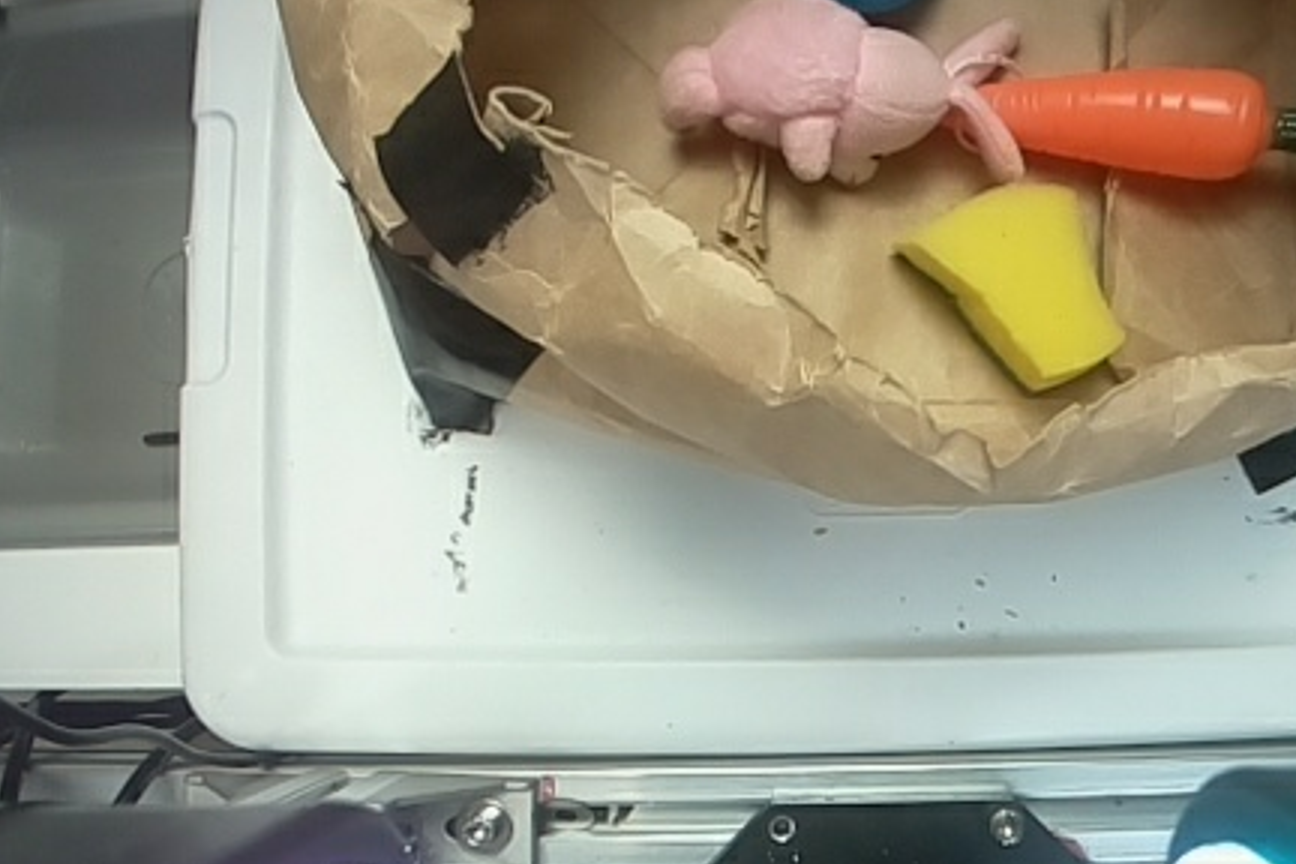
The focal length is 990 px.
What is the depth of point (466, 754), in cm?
28.5
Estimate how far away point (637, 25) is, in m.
0.29
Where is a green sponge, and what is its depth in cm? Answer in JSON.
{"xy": [1021, 277], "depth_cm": 26.3}
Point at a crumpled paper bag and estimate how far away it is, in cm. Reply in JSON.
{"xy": [724, 367], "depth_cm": 16.5}
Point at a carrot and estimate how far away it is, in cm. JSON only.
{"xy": [1126, 118], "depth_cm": 26.3}
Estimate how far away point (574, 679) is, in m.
0.28
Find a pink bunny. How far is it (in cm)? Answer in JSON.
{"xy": [811, 82], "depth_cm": 25.4}
